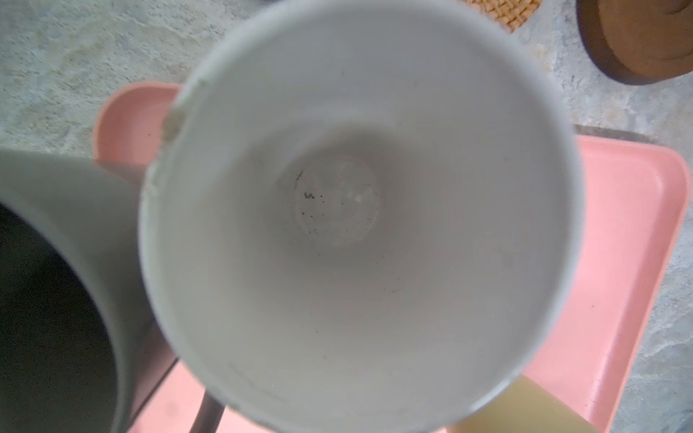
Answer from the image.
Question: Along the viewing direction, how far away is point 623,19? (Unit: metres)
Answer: About 0.148 metres.

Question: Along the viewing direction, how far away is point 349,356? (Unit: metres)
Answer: About 0.064 metres.

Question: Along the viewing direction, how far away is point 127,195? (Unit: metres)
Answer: About 0.067 metres.

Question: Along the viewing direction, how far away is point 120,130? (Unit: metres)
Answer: About 0.141 metres.

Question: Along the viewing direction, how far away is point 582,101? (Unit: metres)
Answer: About 0.164 metres.

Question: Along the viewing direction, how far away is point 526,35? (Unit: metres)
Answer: About 0.154 metres.

